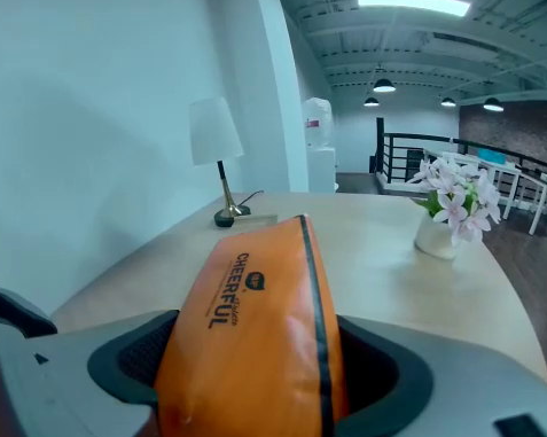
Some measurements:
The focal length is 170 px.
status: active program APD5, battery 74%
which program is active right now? the active program is APD5.
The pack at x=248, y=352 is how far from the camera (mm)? 63
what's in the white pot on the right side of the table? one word flowers
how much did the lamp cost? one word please unknown
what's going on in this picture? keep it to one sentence a gripper is holding an orange package over a light-coloured table with a lamp and a pot of flowers on it, in a room with a high white ceiling.
